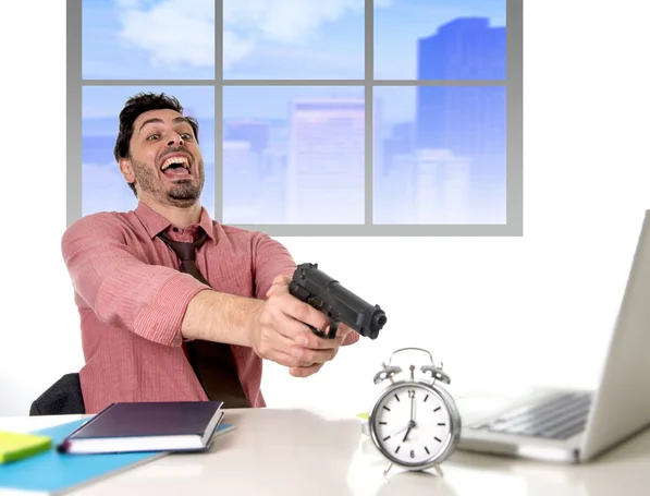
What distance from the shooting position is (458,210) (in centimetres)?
444

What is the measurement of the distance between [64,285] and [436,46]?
274 centimetres

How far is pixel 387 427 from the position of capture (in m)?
0.97

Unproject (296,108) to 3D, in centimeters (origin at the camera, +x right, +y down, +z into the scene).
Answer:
(-18, -89, 445)

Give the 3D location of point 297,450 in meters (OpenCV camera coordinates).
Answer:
(-0.04, 0.32, 1.09)

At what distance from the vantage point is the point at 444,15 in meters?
4.56

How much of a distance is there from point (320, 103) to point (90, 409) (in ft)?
9.88

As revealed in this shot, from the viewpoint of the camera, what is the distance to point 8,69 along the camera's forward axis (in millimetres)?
4037

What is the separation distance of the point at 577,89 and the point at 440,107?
0.85 metres

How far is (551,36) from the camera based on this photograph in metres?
4.15

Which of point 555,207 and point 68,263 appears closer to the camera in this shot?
point 68,263

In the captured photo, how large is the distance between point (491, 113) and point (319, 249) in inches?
55.4

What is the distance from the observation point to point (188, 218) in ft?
7.36

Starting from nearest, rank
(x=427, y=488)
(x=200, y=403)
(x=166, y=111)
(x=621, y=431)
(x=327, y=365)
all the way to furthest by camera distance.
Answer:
(x=427, y=488) → (x=621, y=431) → (x=200, y=403) → (x=166, y=111) → (x=327, y=365)

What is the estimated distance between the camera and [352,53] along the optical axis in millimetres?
4390

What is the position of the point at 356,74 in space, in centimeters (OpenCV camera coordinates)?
(20, -108, 435)

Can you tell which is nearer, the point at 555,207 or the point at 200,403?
the point at 200,403

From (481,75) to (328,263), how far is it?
5.11 feet

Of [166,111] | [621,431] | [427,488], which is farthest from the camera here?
[166,111]

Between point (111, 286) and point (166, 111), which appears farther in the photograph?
point (166, 111)

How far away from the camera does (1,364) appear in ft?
13.2

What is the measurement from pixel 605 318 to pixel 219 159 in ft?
11.8

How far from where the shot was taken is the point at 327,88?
14.4 ft
